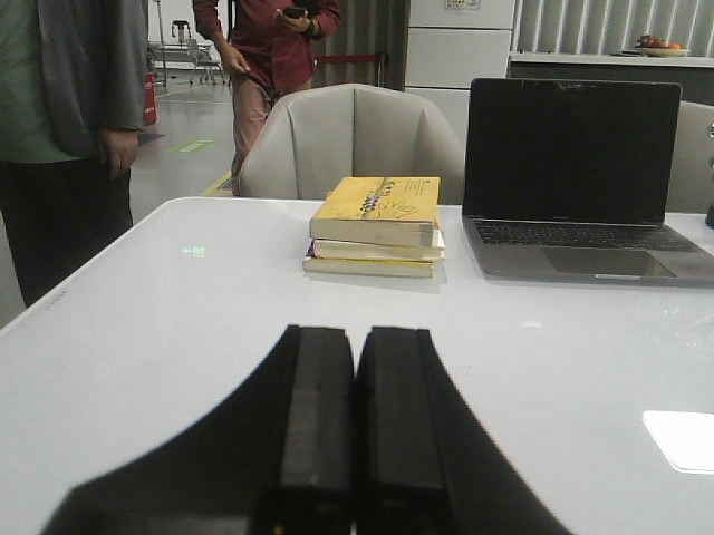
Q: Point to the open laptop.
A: (580, 180)
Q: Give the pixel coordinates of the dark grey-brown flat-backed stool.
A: I can't see the dark grey-brown flat-backed stool here.
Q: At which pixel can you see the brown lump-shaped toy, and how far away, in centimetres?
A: I can't tell, because I don't see any brown lump-shaped toy.
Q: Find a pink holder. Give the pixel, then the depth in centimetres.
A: I don't see any pink holder in this image.
